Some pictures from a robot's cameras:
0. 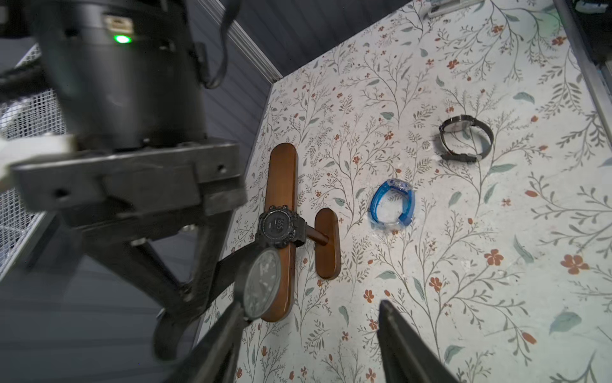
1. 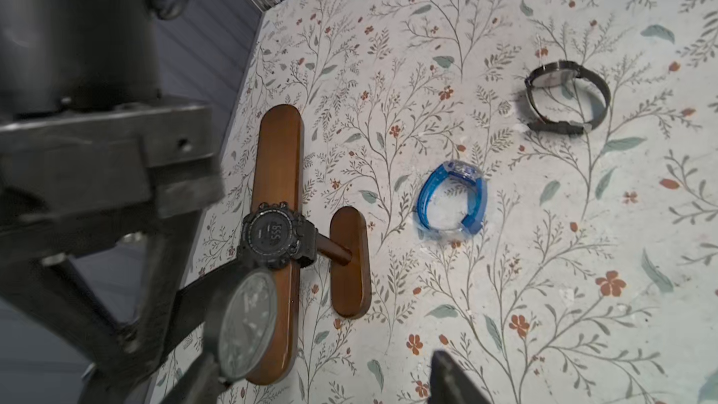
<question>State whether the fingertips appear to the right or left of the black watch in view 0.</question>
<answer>left</answer>
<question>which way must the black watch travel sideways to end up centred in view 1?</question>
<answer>left</answer>
